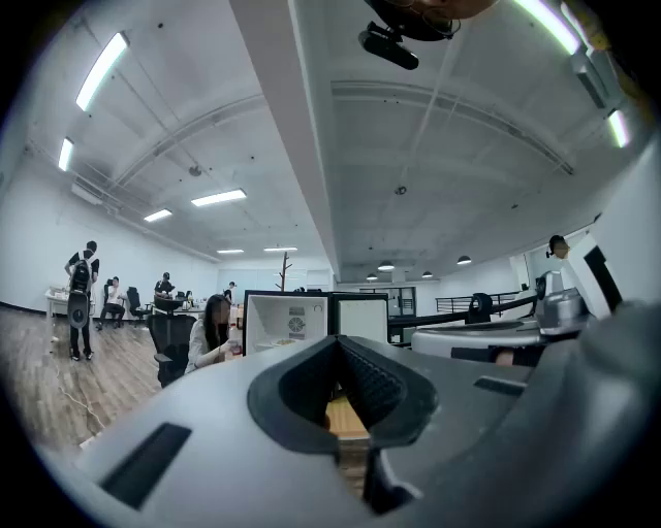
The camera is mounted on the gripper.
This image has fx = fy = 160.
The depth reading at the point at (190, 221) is 3.66 metres.
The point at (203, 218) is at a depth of 3.69 metres.
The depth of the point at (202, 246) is 4.52 metres.
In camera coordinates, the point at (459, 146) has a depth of 1.78 metres.
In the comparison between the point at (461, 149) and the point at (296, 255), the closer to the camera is the point at (461, 149).
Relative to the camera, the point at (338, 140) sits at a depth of 2.01 metres.
